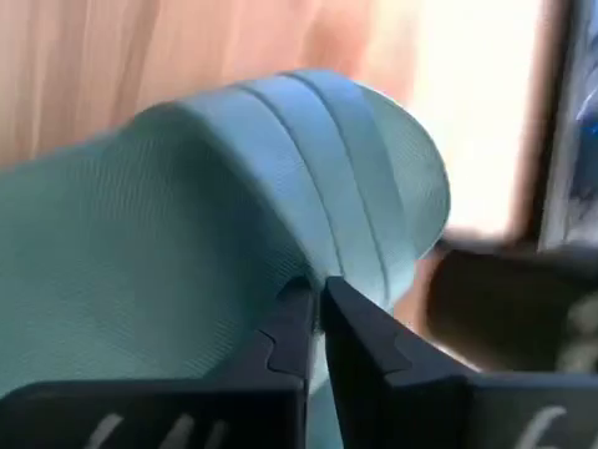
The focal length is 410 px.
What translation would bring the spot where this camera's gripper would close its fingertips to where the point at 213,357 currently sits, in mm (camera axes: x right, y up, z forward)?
(-33, -24, 20)

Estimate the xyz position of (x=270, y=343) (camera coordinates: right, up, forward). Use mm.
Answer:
(-5, -20, 68)

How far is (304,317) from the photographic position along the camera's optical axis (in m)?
0.080

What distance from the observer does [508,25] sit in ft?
1.145

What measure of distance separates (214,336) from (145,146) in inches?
2.56

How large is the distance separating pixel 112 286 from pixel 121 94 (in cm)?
8.1

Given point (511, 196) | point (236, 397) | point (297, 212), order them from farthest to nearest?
1. point (511, 196)
2. point (297, 212)
3. point (236, 397)

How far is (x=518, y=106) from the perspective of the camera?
36.8 centimetres

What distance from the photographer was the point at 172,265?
132 millimetres

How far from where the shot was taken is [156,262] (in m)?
0.132

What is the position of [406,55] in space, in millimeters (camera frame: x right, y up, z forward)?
(71, 112, 270)

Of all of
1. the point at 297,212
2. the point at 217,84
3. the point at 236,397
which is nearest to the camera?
the point at 236,397

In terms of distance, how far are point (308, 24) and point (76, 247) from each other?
16.7cm

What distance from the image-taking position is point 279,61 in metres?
0.209

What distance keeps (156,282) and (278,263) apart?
4.4cm

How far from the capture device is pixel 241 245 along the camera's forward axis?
0.413 ft

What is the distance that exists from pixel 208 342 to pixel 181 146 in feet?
0.207

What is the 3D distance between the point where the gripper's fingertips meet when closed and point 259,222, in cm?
2.8

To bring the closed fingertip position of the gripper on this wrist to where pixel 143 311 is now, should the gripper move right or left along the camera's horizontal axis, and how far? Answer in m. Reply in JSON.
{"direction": "left", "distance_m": 0.057}

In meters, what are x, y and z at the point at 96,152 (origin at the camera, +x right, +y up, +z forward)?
(-0.066, 0.023, 0.129)

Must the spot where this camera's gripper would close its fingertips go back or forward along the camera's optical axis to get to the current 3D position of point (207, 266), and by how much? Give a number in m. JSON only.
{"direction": "forward", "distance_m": 0.022}

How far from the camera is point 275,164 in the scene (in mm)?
117

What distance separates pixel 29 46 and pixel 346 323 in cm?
15.0

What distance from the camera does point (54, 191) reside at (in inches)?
5.00

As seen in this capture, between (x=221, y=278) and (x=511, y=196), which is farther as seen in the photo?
(x=511, y=196)

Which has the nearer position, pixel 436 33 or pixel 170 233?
pixel 170 233
